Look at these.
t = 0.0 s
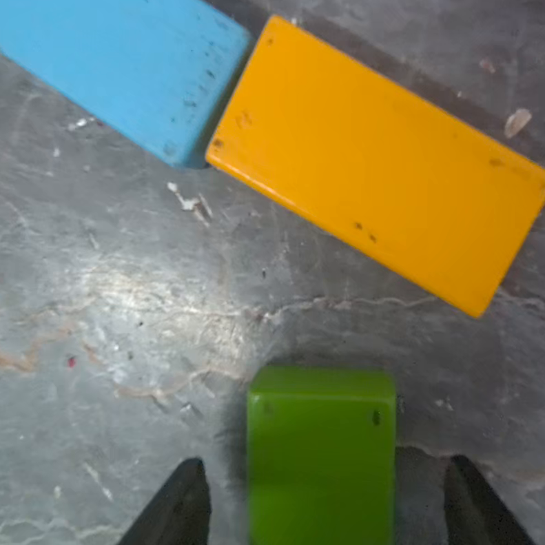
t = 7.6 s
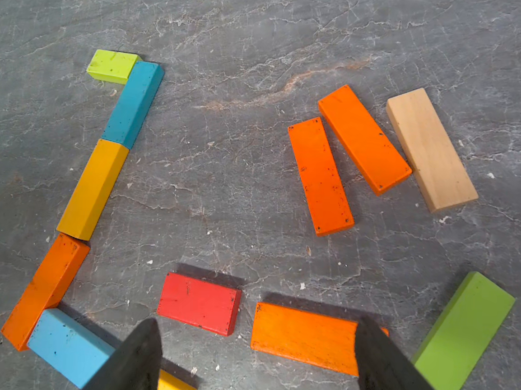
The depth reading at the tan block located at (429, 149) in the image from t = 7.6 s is 23.0 centimeters.
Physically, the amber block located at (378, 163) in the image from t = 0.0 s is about 6.0 centimeters in length.
